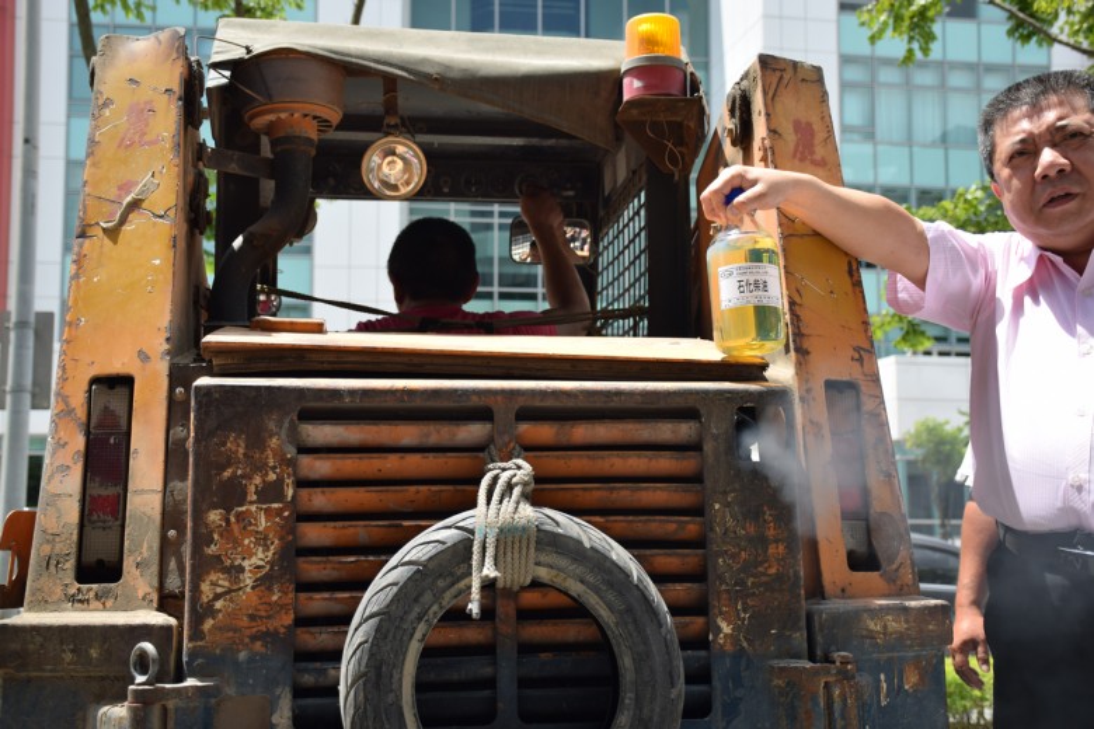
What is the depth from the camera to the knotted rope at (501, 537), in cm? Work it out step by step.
Opposite edges: (492, 460), (480, 617)
Real size across the view ≈ 33.7 cm
Apparent size = sqrt((492 - 480)^2 + (617 - 460)^2) = 157 px
Focal length ≈ 1160 px
Depth = focal length * real size / apparent size = 1160 * 33.7 / 157 = 249.0 cm
